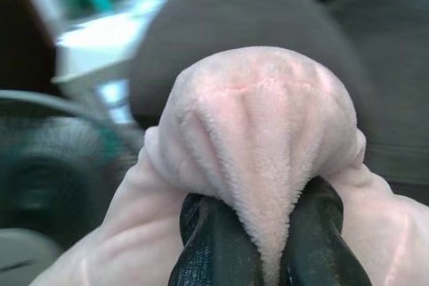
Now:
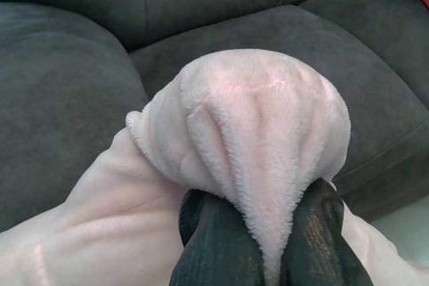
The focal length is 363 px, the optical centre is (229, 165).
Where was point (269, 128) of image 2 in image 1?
moved
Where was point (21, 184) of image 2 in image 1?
[161, 47]
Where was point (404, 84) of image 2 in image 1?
out of view
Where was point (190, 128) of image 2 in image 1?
moved
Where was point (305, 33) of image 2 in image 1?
out of view
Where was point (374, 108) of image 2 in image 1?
out of view
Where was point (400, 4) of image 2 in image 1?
out of view
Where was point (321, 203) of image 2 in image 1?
on the gripper
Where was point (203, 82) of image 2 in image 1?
moved
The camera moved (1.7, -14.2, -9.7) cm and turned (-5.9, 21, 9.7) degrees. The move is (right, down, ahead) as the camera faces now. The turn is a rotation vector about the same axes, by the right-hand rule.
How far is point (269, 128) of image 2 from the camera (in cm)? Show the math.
Match in image 1: it moved, so can't triangulate
Depth by eye ≈ 7.0 cm
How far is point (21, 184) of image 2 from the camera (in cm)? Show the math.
Match in image 1: (161, 47)
Lens distortion: small
With the camera's turn undone = (161, 47) rotated by (5.9, -21, -9.7) degrees = (-29, 9)
Disparity in y = 9 - 184 = -175 px
Pixels from centre = 9 - 165 = -156 px
Depth = (focal length × move down - pixels from centre × move ahead) / disparity = (363 × (-14.2) - (-156) × (-9.7)) / (-175) = (-5154.6 - 1513.2) / (-175) = -6667.8 / (-175) = 38.1 cm
